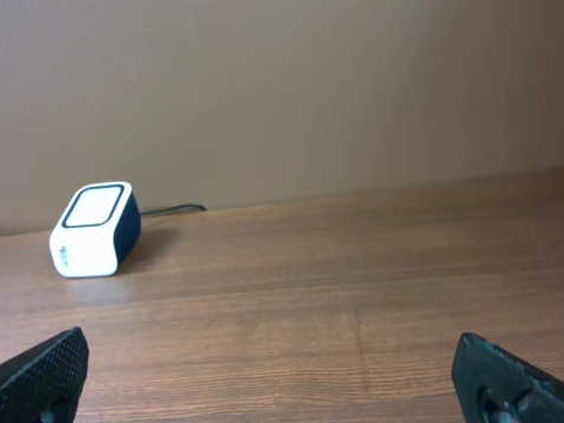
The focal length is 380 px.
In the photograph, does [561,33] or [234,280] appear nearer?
[234,280]

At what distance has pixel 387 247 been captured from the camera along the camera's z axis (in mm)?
475

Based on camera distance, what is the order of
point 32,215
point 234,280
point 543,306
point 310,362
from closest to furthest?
point 310,362
point 543,306
point 234,280
point 32,215

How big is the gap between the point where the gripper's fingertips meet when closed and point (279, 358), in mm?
254

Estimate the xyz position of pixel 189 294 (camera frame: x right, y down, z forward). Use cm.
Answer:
(-10.5, 9.5, 43.3)

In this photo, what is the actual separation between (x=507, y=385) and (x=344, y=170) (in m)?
0.560

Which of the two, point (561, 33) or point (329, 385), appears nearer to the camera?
point (329, 385)

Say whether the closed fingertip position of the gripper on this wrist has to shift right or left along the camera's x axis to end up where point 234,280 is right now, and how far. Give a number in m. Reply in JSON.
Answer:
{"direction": "left", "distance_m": 0.053}

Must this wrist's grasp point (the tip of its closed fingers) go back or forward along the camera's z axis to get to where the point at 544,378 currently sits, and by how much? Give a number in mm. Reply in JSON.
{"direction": "back", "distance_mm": 25}

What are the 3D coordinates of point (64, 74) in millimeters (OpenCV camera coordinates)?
(-320, -201, 545)

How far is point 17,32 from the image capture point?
1.702 ft

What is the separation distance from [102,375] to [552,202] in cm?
59.0

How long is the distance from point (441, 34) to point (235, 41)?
0.947ft

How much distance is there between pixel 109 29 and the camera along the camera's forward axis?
1.710ft

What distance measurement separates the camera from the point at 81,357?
91 mm

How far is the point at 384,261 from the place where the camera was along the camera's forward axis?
44.9 cm

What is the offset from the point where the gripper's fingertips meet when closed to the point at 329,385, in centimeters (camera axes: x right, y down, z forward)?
(4.1, 10.3, 20.6)

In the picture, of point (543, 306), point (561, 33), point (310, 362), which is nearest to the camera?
point (310, 362)

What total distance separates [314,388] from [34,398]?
10.21 inches

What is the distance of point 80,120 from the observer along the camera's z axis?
57.6 centimetres

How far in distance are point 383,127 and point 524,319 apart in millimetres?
342

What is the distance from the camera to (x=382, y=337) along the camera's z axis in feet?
1.117

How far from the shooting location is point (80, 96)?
0.561m

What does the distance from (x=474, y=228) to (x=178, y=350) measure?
38.6 centimetres

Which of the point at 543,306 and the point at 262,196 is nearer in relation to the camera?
the point at 543,306

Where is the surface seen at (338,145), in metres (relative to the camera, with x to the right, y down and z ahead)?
(0.090, -0.105, 0.604)

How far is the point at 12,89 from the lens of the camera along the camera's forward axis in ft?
1.814
